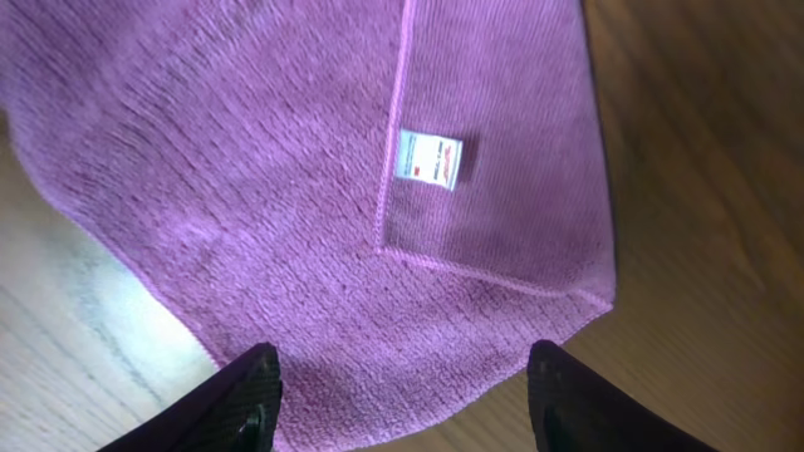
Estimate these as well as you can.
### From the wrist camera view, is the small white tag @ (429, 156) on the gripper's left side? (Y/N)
N

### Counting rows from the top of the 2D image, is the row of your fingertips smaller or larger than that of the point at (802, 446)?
The row number is smaller for the fingertips.

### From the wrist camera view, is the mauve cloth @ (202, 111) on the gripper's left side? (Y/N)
Y

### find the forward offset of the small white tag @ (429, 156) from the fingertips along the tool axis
Something like 11.3 cm.

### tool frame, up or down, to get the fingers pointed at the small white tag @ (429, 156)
The gripper should go up.

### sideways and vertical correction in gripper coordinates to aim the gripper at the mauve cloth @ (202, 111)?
It's 9.0 cm left and 4.1 cm up.

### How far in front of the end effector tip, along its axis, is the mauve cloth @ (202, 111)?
Something like 11.7 cm.

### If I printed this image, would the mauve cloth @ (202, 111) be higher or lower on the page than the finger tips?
In the image, the mauve cloth @ (202, 111) appears higher than the finger tips.

